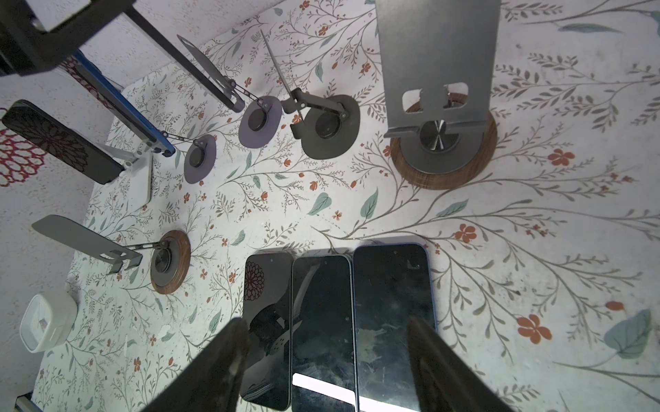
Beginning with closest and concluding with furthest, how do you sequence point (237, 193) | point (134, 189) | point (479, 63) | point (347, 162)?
point (479, 63) → point (347, 162) → point (237, 193) → point (134, 189)

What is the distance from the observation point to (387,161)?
0.825 feet

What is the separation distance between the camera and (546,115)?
196 millimetres

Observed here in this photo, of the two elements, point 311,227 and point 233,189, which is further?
point 233,189

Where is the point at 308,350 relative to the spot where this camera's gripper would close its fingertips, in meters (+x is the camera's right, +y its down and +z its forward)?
(-0.020, 0.091, 0.141)

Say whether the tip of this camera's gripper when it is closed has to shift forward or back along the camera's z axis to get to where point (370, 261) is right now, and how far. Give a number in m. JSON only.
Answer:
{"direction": "forward", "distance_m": 0.131}

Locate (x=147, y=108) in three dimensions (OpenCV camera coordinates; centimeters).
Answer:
(-43.2, -20.9, 55.3)

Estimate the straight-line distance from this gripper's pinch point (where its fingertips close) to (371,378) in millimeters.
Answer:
150

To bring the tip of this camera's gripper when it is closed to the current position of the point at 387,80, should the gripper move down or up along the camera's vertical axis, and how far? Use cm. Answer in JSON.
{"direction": "up", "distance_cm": 13.5}

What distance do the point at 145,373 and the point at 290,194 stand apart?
1.112ft

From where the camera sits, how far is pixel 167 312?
1.162 ft

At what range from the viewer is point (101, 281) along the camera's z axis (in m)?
0.47

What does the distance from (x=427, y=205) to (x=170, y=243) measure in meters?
0.39

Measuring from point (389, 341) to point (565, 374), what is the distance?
11.8cm

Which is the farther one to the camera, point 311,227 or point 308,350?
point 311,227

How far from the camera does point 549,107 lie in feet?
0.64

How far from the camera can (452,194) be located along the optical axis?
8.46 inches

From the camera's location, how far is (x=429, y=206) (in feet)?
0.73

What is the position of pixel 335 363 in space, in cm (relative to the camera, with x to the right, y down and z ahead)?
(0.8, 14.5, 22.1)

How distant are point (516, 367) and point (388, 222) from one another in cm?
13.9

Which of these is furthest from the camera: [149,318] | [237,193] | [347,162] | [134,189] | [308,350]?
[134,189]

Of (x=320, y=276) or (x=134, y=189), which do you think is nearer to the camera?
(x=320, y=276)

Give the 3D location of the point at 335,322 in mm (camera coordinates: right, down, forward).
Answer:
(8, 112, 229)

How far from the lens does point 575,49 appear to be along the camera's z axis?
7.77 inches

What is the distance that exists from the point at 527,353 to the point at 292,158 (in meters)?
0.29

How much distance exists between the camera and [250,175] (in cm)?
34.2

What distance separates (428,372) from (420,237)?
0.488ft
